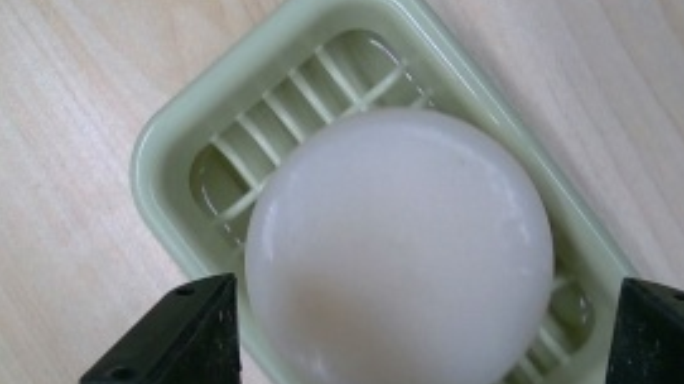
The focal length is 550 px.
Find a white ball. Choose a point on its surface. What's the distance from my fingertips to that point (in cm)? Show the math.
Where the fingertips would meet: at (413, 299), depth ~ 11.2 cm
White ball: at (400, 261), depth ~ 10.9 cm
Ahead = object depth - fingertip depth = 10.9 - 11.2 = -0.3 cm
Right of the fingertips ~ -0.3 cm
Down from the fingertips ~ -0.8 cm
Total distance = sqrt(ahead**2 + right**2 + down**2) = sqrt((-0.3)**2 + (-0.3)**2 + (-0.8)**2) = 0.9 cm
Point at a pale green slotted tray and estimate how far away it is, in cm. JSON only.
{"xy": [354, 51], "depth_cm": 14.1}
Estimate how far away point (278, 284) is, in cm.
11.3
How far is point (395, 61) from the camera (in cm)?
14.7
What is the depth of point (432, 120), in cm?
11.0
